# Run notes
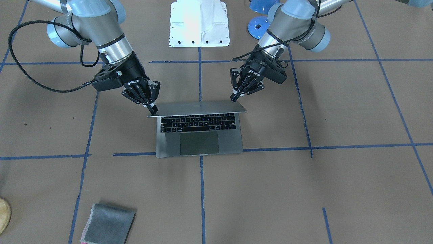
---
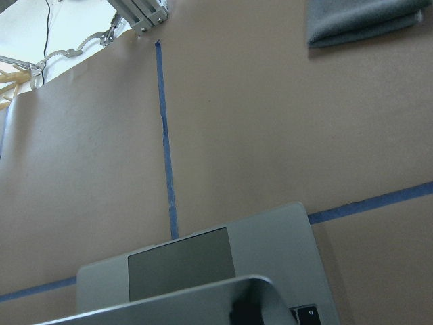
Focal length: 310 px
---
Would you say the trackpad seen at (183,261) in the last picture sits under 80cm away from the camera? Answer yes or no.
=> Yes.
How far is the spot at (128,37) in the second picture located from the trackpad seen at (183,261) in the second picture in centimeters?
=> 41.4
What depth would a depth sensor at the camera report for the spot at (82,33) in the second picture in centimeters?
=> 83.5
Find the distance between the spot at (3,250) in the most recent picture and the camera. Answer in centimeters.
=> 51.0
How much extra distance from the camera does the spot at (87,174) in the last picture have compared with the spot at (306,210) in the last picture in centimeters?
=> 17.1
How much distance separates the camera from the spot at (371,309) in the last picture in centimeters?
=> 25.7
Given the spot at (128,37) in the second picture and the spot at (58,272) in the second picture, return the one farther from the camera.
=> spot at (128,37) in the second picture
